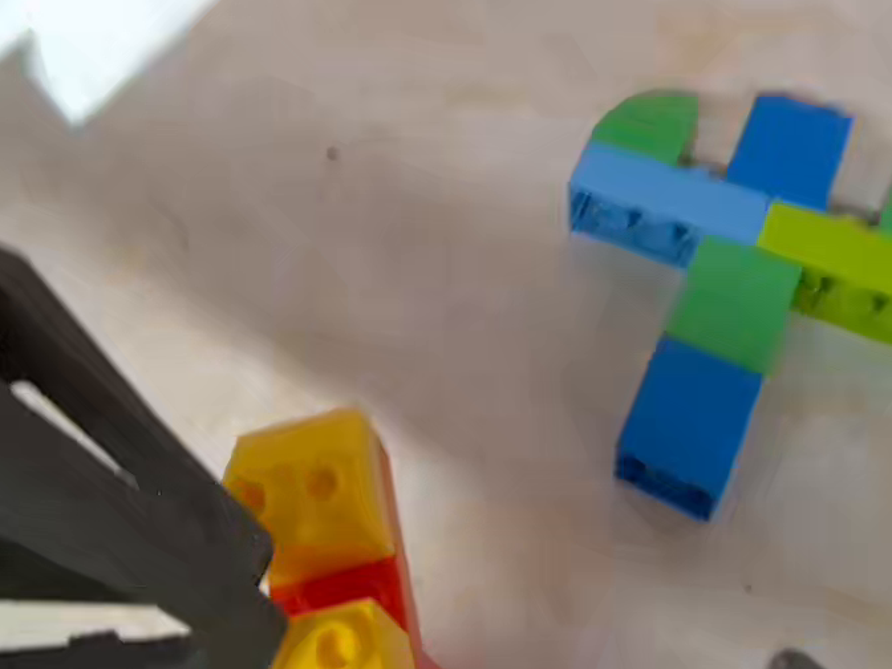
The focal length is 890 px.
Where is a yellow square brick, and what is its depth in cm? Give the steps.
Position in the image: (311, 481)
Edge pixels: (291, 424), (332, 570)
Span in the image = sqrt((332 - 291)^2 + (570 - 424)^2) = 152 px
Real span: about 3.2 cm
Distance from the camera = focal length * real span / span in the image = 890 * 3.2 / 152 = 18.7 cm
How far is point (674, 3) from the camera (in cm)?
38.7
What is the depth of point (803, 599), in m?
0.27
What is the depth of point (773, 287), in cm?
28.1
